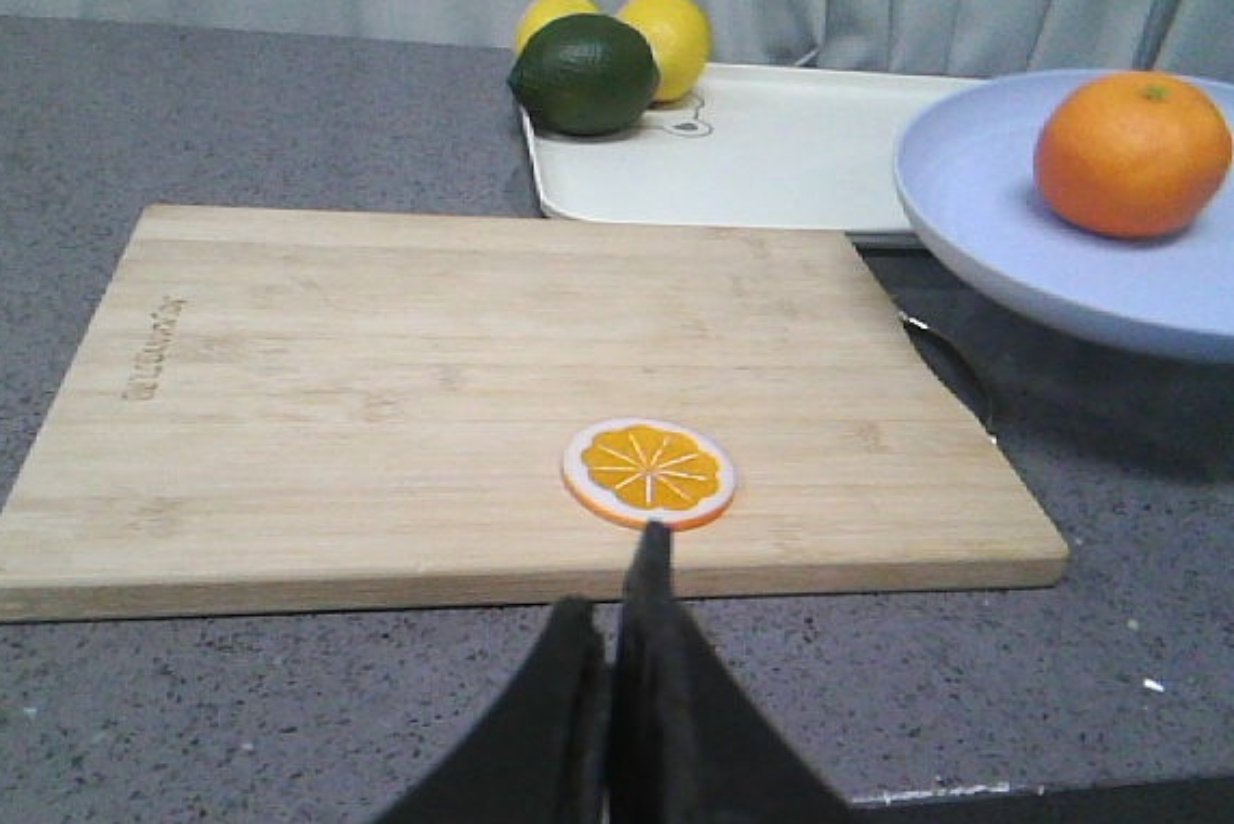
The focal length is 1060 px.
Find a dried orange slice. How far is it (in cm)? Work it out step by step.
Position in the image: (636, 472)
Edges: (562, 469), (735, 477)
Apparent size = √((735 - 562)² + (477 - 469)²) = 173 px
True size ≈ 5.8 cm
Depth = focal length × true size / apparent size = 1060 × 5.8 / 173 = 35.5 cm
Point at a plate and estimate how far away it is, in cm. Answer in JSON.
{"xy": [1222, 290], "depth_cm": 41.6}
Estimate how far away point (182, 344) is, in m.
0.388
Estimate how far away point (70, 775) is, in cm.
26.1
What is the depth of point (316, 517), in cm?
32.1
